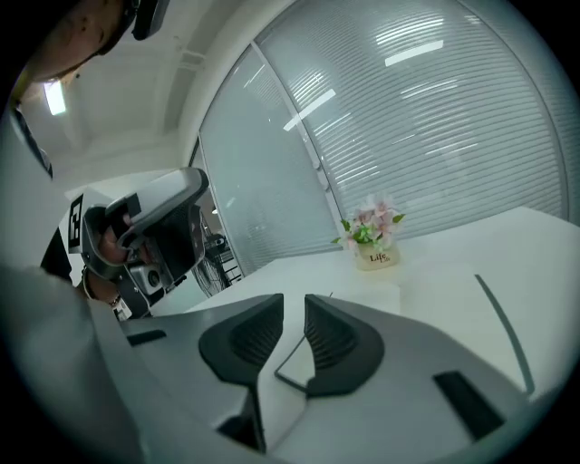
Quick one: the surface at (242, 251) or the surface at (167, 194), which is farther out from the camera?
The surface at (242, 251).
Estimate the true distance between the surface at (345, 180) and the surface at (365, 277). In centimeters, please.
About 37.4 cm.
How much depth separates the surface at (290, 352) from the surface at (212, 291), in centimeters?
About 70.7 cm.
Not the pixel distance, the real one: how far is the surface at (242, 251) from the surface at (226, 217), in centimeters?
About 33.8 cm.
